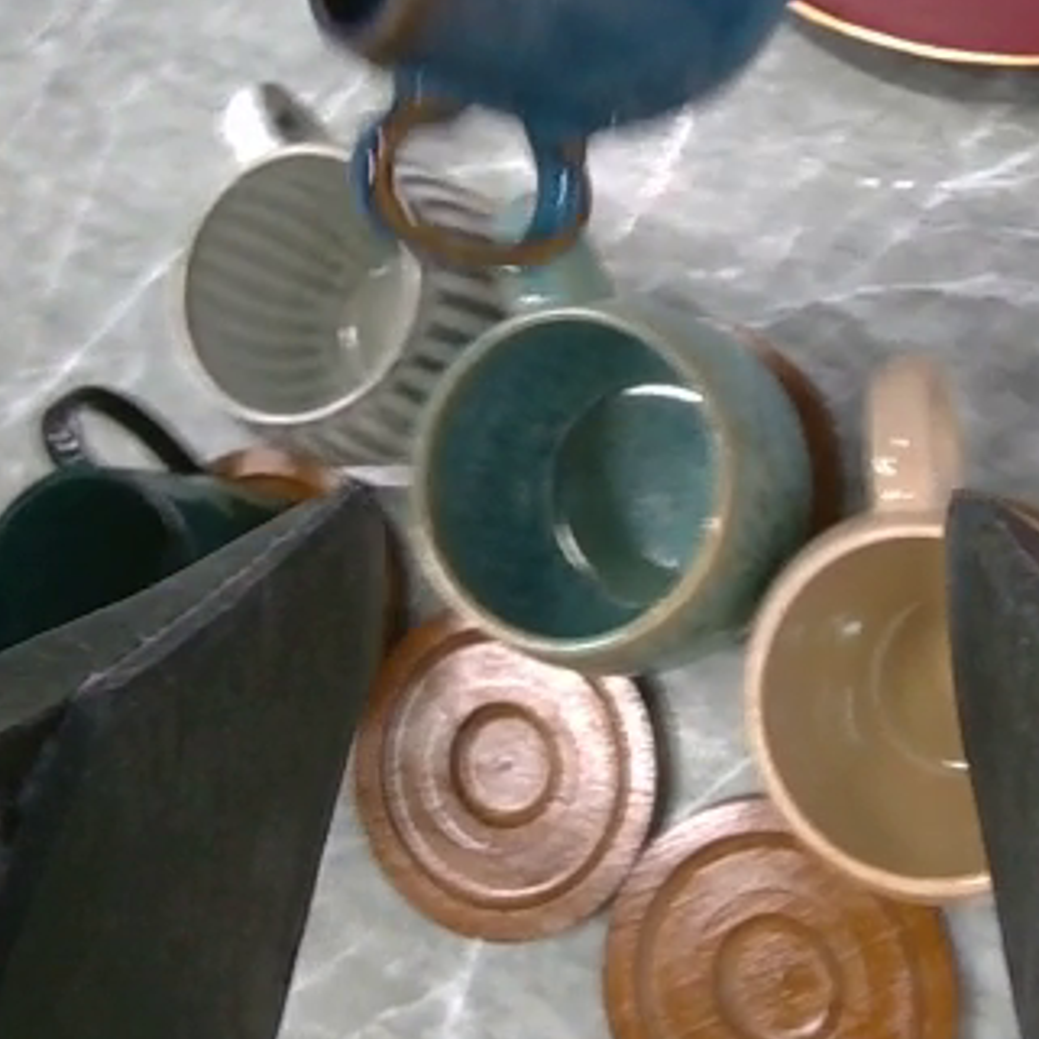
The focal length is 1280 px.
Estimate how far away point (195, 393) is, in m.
0.487
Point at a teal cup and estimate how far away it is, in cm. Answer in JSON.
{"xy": [610, 451], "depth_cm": 41.0}
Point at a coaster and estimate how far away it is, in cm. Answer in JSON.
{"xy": [784, 1001], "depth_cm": 38.1}
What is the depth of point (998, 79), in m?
0.411
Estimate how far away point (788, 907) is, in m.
0.383
